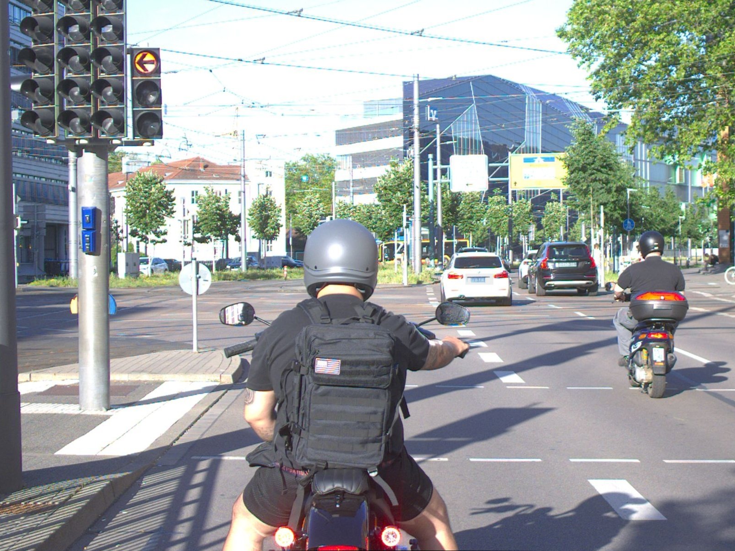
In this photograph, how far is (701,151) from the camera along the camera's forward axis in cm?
6485

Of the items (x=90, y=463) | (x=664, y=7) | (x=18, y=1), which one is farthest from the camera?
(x=664, y=7)

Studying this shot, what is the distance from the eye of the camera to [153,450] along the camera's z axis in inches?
457

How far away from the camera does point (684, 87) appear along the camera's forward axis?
68929mm

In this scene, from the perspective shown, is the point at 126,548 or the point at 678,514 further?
the point at 678,514

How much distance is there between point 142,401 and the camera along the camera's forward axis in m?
15.2

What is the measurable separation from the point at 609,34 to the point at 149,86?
58848 mm

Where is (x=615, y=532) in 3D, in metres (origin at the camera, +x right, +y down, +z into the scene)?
(1.35, 1.39, 8.56)

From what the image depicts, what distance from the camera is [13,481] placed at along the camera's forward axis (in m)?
8.84

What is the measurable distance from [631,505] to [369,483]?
4.61 metres

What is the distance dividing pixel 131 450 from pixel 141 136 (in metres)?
3.31

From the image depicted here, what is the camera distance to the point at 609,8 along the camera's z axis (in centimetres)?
6450

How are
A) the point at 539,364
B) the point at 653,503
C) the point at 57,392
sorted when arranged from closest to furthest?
the point at 653,503
the point at 57,392
the point at 539,364

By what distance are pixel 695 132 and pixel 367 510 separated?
66.4 metres

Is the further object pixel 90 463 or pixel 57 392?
pixel 57 392

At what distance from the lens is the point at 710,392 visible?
17.0 metres

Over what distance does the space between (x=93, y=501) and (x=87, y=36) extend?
20.2 ft

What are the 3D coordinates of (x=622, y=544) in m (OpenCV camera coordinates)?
(1.33, 1.39, 8.20)

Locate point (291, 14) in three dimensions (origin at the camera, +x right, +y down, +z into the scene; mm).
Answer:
(-1331, -4499, 27377)

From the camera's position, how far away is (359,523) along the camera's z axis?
4.94 m

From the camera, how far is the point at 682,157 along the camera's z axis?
229ft

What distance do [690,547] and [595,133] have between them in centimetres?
6737

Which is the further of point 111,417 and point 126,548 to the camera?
point 111,417
